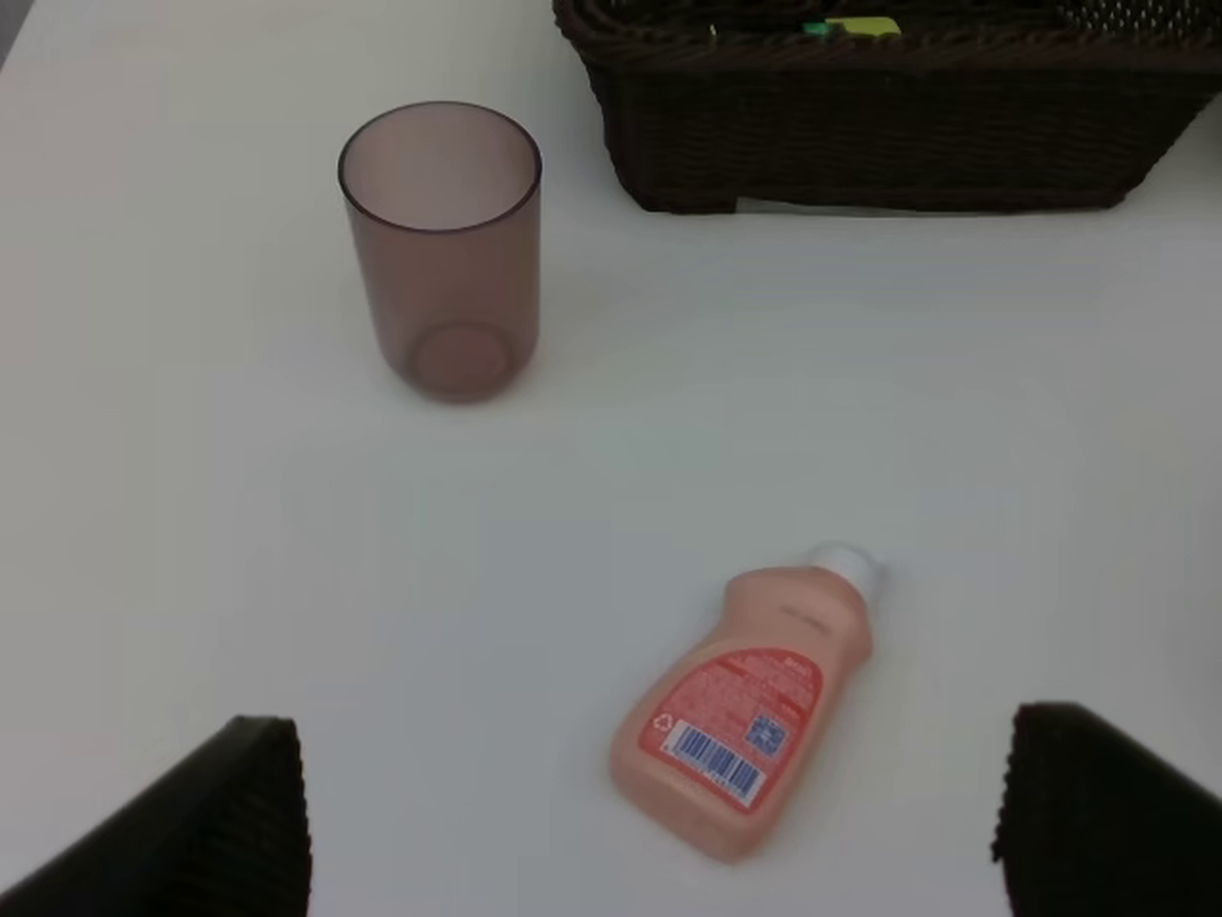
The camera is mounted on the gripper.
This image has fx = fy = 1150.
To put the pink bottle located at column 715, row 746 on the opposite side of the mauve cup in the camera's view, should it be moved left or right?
Left.
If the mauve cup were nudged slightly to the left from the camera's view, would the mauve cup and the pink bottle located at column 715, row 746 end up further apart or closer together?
Further apart.
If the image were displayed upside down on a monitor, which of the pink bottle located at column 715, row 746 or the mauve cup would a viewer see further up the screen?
The pink bottle.
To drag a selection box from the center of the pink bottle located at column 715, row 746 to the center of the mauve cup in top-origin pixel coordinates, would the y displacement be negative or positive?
Negative.
